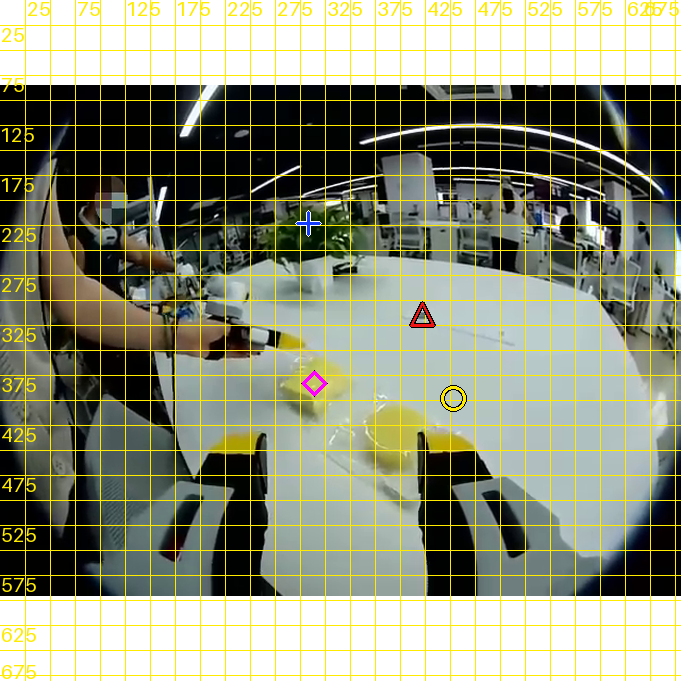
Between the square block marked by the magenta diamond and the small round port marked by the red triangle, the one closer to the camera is the square block.
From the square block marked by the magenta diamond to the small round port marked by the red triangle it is 360mm.
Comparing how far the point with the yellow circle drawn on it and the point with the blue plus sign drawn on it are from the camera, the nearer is the point with the yellow circle drawn on it.
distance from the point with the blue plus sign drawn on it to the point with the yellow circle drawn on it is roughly 681mm
